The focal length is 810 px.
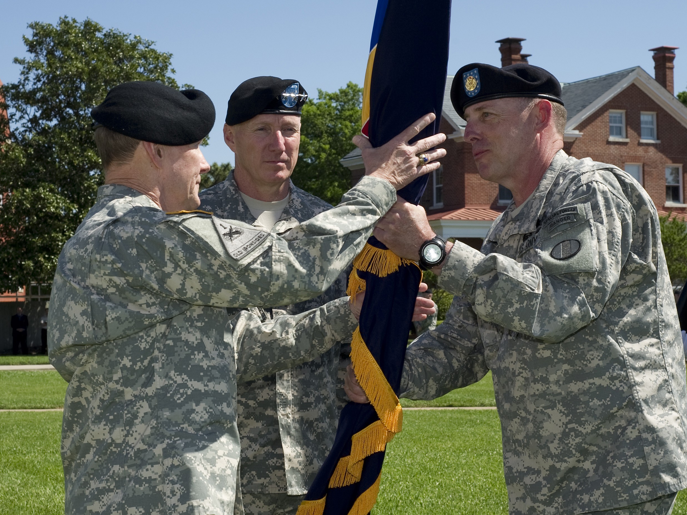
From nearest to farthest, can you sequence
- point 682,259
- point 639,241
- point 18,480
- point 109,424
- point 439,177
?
point 109,424 < point 639,241 < point 18,480 < point 682,259 < point 439,177

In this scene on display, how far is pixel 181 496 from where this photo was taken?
2.59 m

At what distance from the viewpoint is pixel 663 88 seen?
1363 inches

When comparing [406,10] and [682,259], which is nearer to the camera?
[406,10]

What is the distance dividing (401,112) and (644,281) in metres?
1.24

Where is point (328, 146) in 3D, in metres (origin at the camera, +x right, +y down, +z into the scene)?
(-1.02, -7.30, 53.54)

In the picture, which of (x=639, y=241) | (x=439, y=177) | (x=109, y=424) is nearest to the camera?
(x=109, y=424)

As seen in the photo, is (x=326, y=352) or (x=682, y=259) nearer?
(x=326, y=352)

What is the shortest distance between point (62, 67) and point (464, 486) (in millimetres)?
28312

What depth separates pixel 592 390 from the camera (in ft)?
10.5

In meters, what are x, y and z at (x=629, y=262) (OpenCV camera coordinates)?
(1.15, 0.02, 3.25)

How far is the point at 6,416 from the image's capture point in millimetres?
13212

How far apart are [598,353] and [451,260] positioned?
69 cm

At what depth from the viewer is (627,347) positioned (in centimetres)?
320

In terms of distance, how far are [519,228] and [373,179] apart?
2.65 feet

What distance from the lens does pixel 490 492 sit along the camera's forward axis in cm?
797

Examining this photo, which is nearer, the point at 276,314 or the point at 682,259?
the point at 276,314

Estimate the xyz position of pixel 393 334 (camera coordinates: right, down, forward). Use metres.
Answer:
(0.22, 0.34, 3.54)

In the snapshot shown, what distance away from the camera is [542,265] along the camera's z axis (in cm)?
305

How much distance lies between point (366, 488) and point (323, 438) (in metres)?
0.59

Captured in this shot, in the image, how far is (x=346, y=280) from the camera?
428 centimetres

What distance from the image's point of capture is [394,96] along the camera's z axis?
3.58m

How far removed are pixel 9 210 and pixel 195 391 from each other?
3057cm
